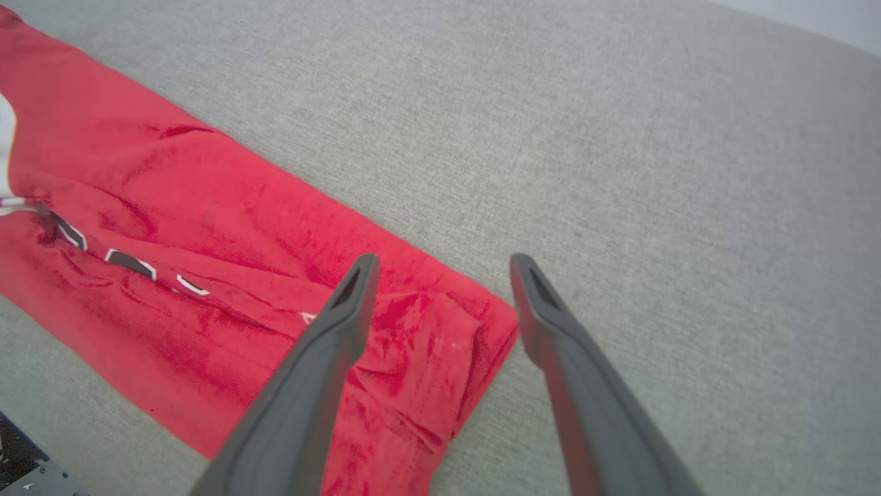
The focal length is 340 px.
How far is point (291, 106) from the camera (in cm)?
21.8
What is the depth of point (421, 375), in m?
0.147
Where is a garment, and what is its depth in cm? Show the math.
Position in the image: (206, 275)
Endpoints: (127, 398), (266, 161)
Size in the image = sqrt((266 - 127)^2 + (398 - 161)^2) = 275 px
Actual size ≈ 13.9 cm
Distance = focal length * actual size / size in the image = 340 * 13.9 / 275 = 17.2 cm
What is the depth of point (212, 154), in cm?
19.8
